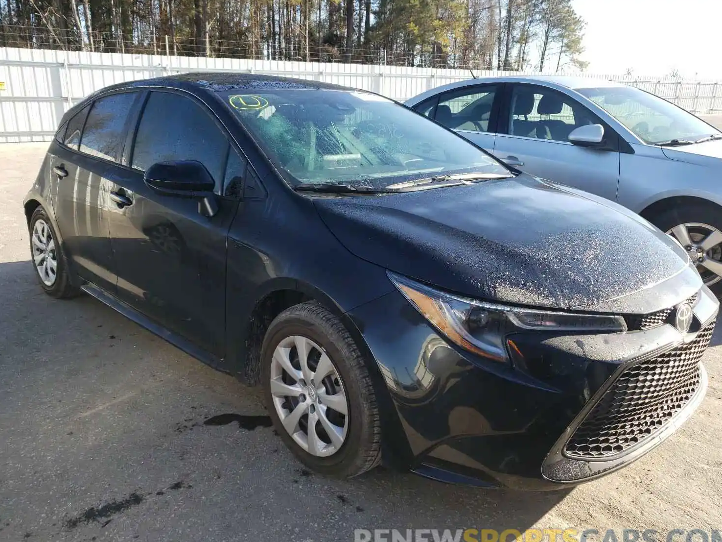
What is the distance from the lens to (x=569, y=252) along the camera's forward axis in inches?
91.7

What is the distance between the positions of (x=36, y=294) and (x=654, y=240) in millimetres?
4462

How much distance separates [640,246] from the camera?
2519mm

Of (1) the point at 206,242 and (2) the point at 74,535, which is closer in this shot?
(2) the point at 74,535

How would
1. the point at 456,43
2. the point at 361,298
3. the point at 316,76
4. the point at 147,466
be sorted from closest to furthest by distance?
the point at 361,298 < the point at 147,466 < the point at 316,76 < the point at 456,43

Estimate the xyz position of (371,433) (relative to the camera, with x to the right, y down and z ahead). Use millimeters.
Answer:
(40, 605, 2220)

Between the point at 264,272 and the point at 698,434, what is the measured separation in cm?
220

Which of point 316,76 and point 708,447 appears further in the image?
point 316,76

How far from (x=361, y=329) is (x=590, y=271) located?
0.88 m

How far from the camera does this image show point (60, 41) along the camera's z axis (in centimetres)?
2851

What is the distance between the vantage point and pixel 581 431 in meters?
2.05

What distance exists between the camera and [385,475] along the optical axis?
2567 mm

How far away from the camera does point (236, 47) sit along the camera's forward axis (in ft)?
129

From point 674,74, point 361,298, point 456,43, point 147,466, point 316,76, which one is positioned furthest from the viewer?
point 456,43

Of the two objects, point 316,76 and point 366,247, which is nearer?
point 366,247

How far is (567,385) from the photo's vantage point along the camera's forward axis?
1.94 m

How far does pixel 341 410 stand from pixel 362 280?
0.52 metres

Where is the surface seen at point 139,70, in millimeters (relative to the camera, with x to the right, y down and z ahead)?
(-6322, -5698, 17241)

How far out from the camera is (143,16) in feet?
118

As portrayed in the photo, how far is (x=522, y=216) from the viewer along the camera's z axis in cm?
263

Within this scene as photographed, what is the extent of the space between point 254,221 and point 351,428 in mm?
1002

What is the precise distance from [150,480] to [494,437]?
4.79 feet

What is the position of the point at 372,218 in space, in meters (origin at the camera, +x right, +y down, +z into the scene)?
(0.05, -0.21, 2.42)
